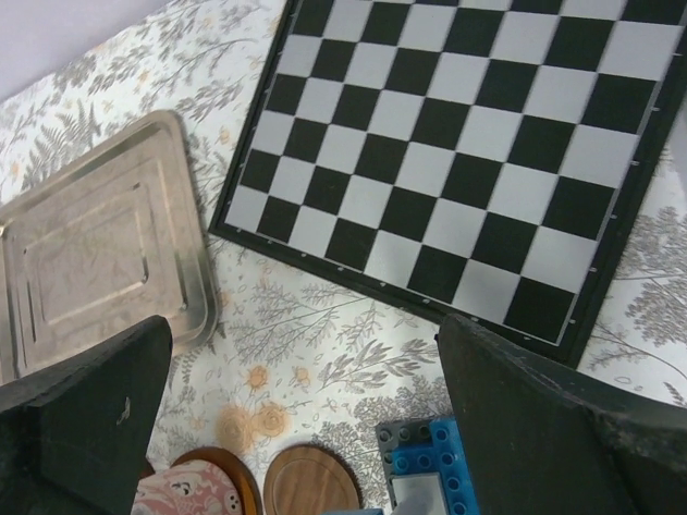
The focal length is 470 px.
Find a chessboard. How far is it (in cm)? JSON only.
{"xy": [457, 125], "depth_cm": 34.5}
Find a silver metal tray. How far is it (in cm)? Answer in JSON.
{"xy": [96, 249], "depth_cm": 53.6}
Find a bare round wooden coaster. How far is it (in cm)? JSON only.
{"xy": [310, 489], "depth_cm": 38.5}
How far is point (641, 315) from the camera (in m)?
0.30
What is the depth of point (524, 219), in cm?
31.8
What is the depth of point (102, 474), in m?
0.10
